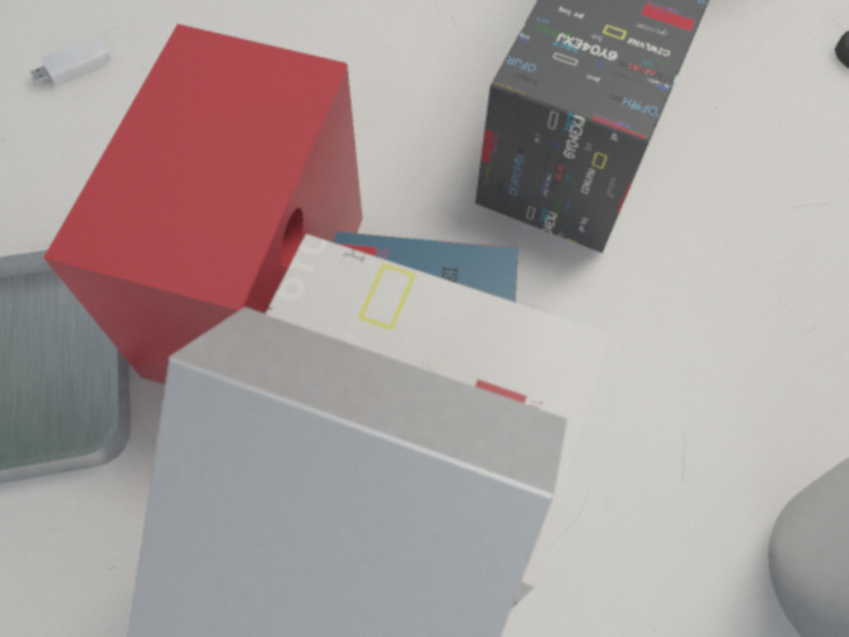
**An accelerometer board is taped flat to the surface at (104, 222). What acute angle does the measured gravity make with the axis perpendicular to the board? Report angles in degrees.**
approx. 0 degrees

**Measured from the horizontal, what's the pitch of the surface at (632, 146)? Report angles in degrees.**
approx. 90 degrees

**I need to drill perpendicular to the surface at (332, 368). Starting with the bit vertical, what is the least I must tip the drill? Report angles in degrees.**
approx. 44 degrees

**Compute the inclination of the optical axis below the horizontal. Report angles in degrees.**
approx. 64 degrees

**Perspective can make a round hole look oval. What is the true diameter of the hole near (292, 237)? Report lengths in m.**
approx. 0.019 metres

